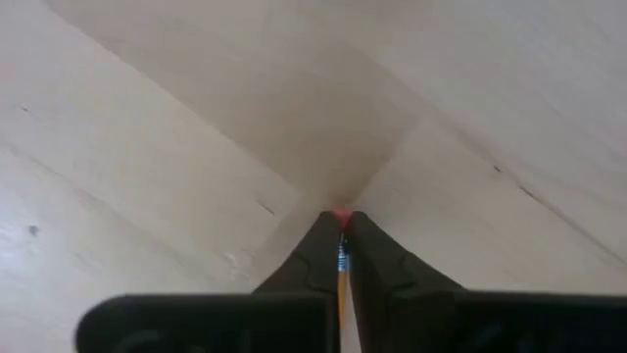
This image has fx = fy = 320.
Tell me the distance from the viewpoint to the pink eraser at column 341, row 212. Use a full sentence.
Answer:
The depth of the pink eraser at column 341, row 212 is 4.0 in.
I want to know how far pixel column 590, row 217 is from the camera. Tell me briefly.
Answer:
Pixel column 590, row 217 is at a depth of 3.9 in.
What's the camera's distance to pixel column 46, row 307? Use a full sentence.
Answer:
From the lens, pixel column 46, row 307 is about 4.8 in away.
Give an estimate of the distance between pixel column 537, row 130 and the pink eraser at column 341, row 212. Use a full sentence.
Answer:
The Euclidean distance from pixel column 537, row 130 to the pink eraser at column 341, row 212 measures 2.5 in.
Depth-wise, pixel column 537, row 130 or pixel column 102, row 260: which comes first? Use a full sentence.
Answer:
Comparing pixel column 537, row 130 with pixel column 102, row 260, the nearer to the camera is pixel column 537, row 130.
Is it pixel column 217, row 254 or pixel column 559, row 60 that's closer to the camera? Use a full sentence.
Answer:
Looking at pixel column 217, row 254 and pixel column 559, row 60, what sits nearer the lens is pixel column 559, row 60.
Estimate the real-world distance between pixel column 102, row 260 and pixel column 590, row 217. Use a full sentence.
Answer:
The straight-line distance between pixel column 102, row 260 and pixel column 590, row 217 is 6.6 in.
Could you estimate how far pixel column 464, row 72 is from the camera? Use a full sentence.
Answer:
Pixel column 464, row 72 appears at a camera distance of 3.7 in.
